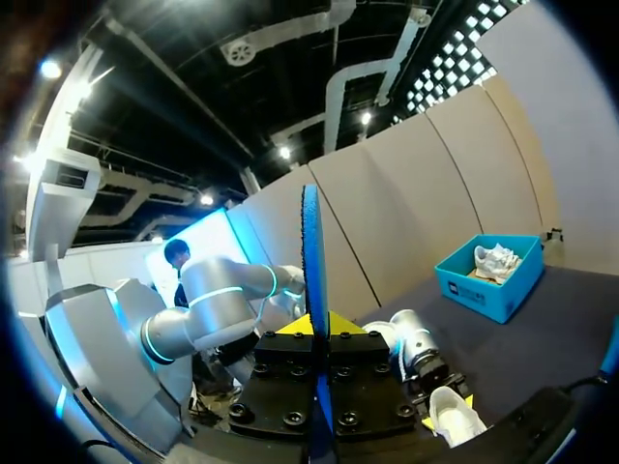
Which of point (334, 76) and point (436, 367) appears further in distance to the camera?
point (334, 76)

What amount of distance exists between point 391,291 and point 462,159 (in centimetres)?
160.4

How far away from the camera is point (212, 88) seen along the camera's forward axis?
2.67 meters

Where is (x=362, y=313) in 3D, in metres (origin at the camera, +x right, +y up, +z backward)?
(0.408, -0.798, -2.006)

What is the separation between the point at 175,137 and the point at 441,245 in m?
5.13

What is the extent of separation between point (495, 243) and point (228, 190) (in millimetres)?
6442

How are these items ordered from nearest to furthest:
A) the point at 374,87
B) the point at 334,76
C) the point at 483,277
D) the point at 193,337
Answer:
the point at 193,337
the point at 483,277
the point at 334,76
the point at 374,87

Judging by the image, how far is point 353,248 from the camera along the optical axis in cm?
198.1

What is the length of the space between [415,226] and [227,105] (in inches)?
167.79

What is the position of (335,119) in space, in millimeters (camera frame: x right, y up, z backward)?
(331, 3321, -5021)

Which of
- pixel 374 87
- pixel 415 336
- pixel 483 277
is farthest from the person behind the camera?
pixel 374 87

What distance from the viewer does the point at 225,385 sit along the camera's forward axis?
1880 millimetres

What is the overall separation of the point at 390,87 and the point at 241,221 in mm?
5192

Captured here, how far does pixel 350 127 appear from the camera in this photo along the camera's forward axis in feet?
17.69

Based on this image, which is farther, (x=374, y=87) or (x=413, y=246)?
(x=374, y=87)

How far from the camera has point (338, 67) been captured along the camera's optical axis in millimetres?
3274

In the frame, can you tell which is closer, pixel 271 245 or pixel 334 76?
pixel 271 245

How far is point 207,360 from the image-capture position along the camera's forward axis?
75.02 inches

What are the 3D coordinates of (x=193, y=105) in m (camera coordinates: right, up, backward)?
(-2.588, 2.639, -2.813)

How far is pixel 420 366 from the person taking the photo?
0.37m

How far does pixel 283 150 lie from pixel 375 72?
138.22 inches

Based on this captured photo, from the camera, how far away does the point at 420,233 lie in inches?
76.87

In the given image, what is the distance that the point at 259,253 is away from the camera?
205.8 centimetres
